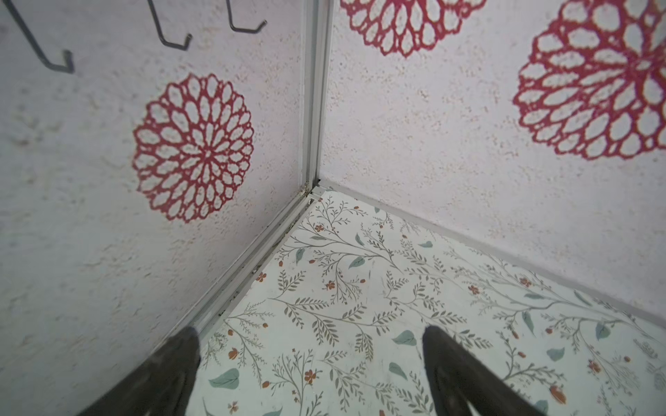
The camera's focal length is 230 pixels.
### which is nearer, the spot at pixel x=334, y=187 or the spot at pixel x=75, y=227
(A) the spot at pixel x=334, y=187
(B) the spot at pixel x=75, y=227
(B) the spot at pixel x=75, y=227

### Could you estimate how far the spot at pixel x=242, y=271 is from the camera?
(A) 0.397 m
(B) 1.061 m
(C) 0.649 m
(A) 0.397 m

### Is distance camera to the spot at pixel x=376, y=329 smaller than 0.1 m?
(A) No
(B) Yes
(A) No

